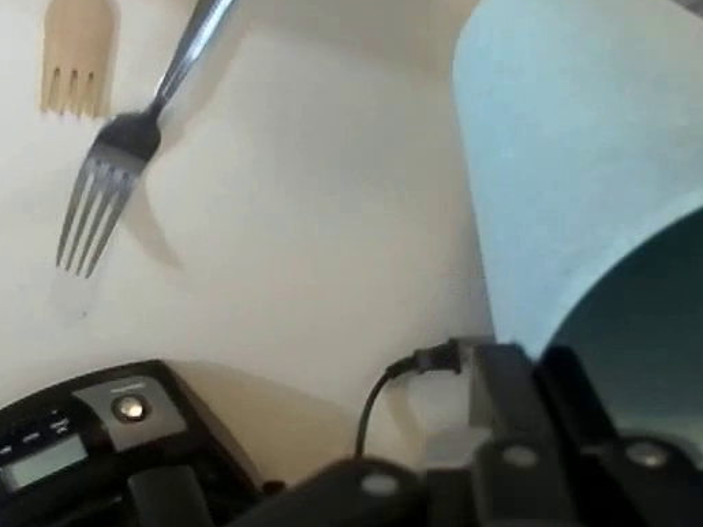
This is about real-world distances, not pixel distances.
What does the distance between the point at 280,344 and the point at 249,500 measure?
0.270ft

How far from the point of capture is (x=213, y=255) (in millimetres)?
480

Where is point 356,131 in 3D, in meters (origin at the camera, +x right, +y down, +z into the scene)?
(0.002, -0.062, 0.475)

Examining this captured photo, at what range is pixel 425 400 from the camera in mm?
583

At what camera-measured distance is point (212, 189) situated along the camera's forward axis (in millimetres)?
461

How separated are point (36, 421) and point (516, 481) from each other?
38.4 centimetres

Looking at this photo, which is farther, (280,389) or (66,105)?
(280,389)

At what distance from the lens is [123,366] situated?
492 millimetres

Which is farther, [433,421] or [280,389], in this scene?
[433,421]

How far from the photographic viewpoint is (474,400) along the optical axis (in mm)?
159

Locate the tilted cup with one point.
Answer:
[654,98]

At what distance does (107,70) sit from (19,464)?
0.184m

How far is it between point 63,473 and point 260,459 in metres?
0.133

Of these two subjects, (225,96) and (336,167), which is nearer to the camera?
(225,96)

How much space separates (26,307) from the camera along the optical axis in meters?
0.457

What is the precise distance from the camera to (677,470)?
125mm

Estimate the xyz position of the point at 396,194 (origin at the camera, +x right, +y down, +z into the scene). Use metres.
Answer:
(0.022, -0.034, 0.500)

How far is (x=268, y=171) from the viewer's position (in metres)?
0.468
